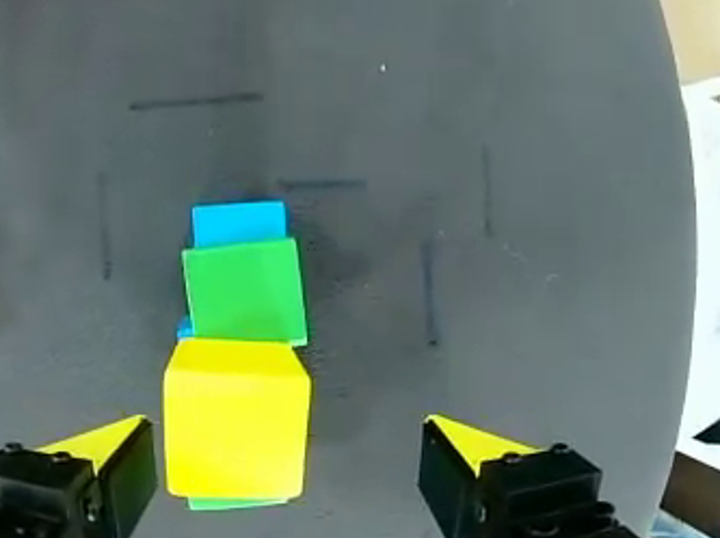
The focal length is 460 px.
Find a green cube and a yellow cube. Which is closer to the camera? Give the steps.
Green cube: pixel (243, 288), depth ≈ 11.9 cm
Yellow cube: pixel (234, 394), depth ≈ 8.9 cm
Compare the depths: 8.9 < 11.9
Closer to the camera: yellow cube
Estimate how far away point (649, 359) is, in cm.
21.4
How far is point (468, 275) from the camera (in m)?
0.190
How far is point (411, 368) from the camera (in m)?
0.189
